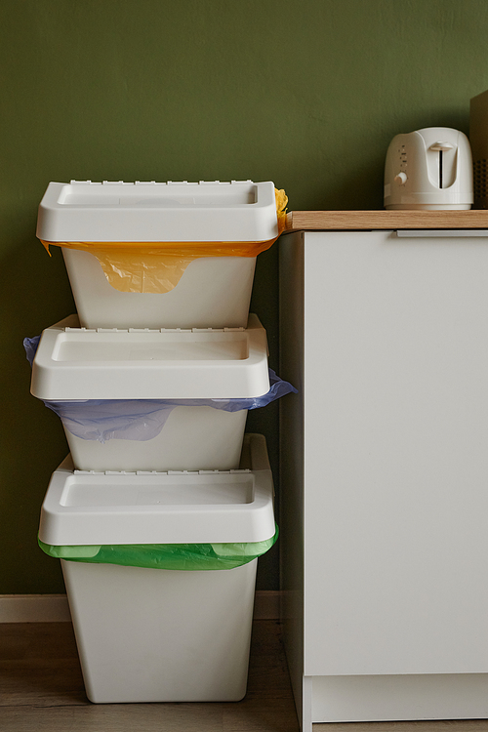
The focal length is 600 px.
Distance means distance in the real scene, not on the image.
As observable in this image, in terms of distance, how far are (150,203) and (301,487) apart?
1.88 ft

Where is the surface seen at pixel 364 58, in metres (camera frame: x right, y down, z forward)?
(0.27, -0.70, 1.34)

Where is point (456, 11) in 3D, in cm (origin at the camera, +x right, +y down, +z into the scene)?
(48, -80, 133)

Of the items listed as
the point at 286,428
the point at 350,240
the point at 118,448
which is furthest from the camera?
the point at 286,428

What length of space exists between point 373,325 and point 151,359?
1.23 feet

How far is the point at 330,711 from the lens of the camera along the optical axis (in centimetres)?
114

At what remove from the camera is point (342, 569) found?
3.38 ft

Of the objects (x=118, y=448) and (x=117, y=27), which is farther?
(x=117, y=27)

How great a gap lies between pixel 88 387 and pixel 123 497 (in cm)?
23

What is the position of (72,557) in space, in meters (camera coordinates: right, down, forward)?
(-0.30, 0.34, 1.04)

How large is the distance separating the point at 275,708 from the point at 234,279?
852mm

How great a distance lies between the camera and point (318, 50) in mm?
1340

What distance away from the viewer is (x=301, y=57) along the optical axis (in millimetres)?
1341

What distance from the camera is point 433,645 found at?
105 centimetres

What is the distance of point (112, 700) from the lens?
3.91 feet

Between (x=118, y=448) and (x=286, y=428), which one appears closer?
(x=118, y=448)

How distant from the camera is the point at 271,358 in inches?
57.3

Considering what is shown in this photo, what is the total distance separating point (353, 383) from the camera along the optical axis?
3.23 feet

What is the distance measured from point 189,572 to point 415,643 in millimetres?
421

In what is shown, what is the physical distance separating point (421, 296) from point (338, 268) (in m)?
0.14

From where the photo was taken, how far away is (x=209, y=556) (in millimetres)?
1050

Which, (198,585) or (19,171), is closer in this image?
(198,585)

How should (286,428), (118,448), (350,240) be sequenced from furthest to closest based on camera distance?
(286,428)
(118,448)
(350,240)
